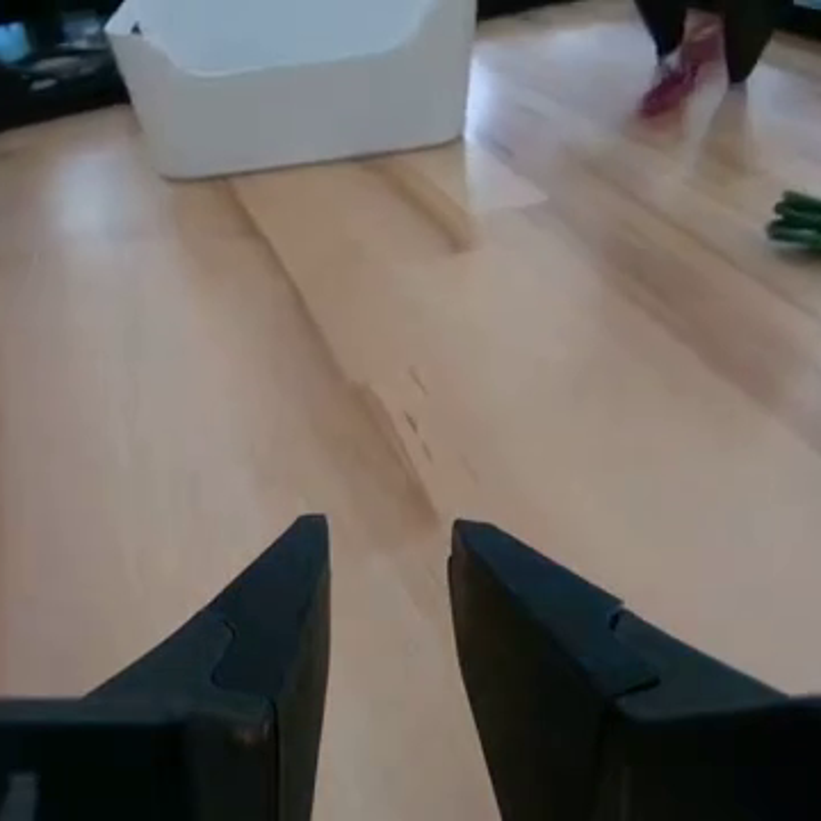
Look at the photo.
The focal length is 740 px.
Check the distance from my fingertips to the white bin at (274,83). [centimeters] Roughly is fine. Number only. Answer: 33
